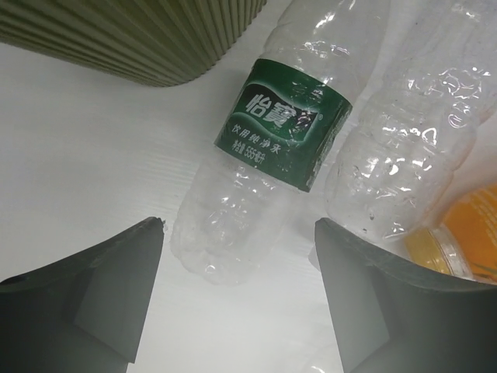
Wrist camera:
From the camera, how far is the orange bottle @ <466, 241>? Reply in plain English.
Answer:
From the lens, the orange bottle @ <466, 241> is about 18 centimetres away.
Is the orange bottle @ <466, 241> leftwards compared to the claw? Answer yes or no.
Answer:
No
